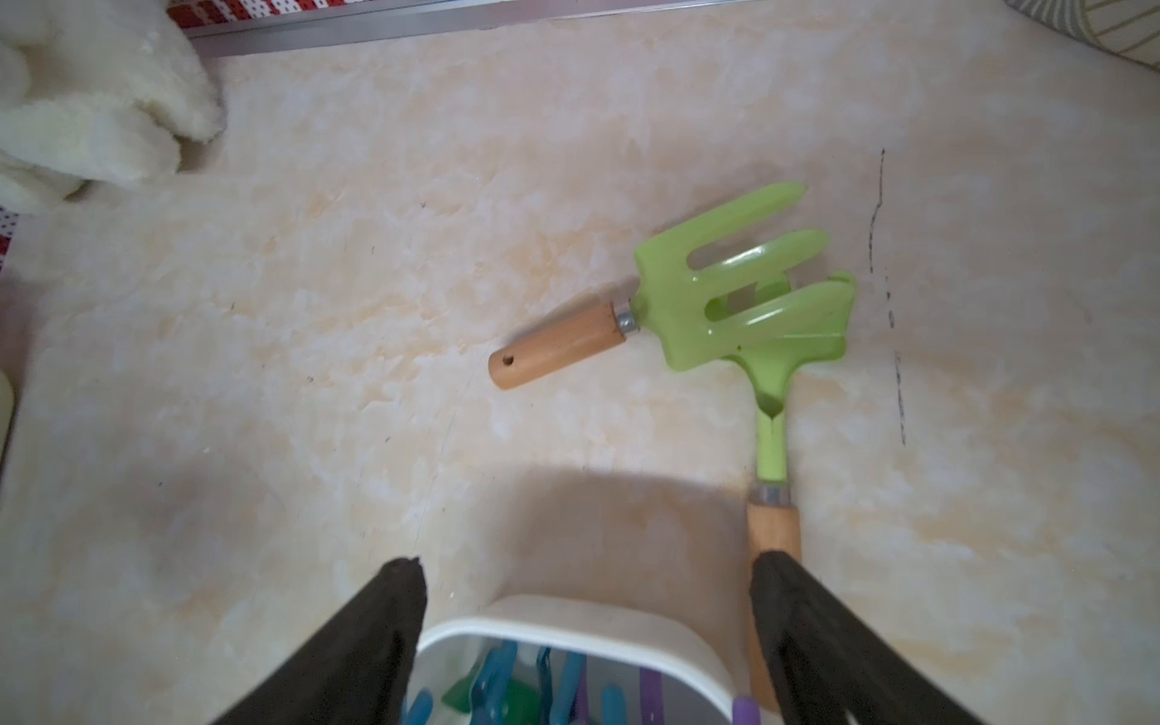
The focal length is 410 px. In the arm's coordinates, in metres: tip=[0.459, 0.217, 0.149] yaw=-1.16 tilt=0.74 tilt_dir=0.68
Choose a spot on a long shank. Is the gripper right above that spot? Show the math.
Long shank: pixel (770, 440)
Going straight down, the gripper lands at: (644, 519)
Gap right in the picture: about 0.065 m
Gap up in the picture: about 0.038 m
Picture right, in the arm's axes = (cos(yaw), sin(yaw)) = (cos(-1.16), sin(-1.16)) = (0.399, -0.917)
Picture up, in the arm's axes = (-sin(yaw), cos(yaw)) = (0.917, 0.399)
Move = gap right * picture right + gap up * picture up = 0.065 * (0.399, -0.917) + 0.038 * (0.917, 0.399) = (0.061, -0.044) m
New position = tip + move = (0.459, 0.217) + (0.061, -0.044) = (0.520, 0.173) m
Distance to move = sqrt(0.061^2 + (-0.044)^2) = 0.075 m
Lined up (within 0.02 m)? 0.075 >= 0.02, so no
